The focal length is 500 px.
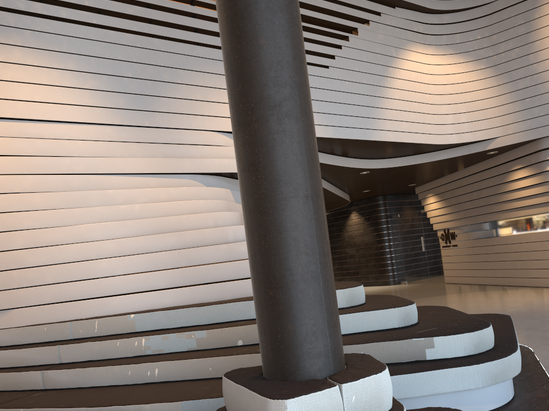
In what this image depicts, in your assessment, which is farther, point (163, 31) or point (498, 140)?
point (498, 140)

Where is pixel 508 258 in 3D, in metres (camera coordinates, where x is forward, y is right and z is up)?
(10.66, 5.01, -1.15)

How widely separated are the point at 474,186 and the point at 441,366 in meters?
8.80

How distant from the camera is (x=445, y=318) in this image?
4.11 metres

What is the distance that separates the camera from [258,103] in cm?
215

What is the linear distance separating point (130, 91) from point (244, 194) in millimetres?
3895

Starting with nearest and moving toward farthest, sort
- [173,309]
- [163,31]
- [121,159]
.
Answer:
[173,309] < [121,159] < [163,31]

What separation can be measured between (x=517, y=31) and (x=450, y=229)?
5.20 metres

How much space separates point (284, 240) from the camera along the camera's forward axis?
2.08 meters

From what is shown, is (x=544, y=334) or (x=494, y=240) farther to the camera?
(x=494, y=240)

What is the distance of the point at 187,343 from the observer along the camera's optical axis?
13.1ft

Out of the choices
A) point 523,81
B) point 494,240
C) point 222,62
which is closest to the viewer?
point 222,62

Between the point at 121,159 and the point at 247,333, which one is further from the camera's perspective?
the point at 121,159

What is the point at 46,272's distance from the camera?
455cm

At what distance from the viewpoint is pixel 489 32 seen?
9263mm

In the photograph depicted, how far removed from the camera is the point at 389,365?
3463 mm

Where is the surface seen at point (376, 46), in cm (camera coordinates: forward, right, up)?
(838, 165, 255)

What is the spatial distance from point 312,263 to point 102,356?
277cm

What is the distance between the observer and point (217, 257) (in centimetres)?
476

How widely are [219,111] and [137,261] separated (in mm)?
2425

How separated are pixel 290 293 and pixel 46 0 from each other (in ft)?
15.5

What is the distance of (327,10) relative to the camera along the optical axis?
7.90 m

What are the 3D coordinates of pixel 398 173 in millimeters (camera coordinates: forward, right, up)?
(10798, 2659, 673)
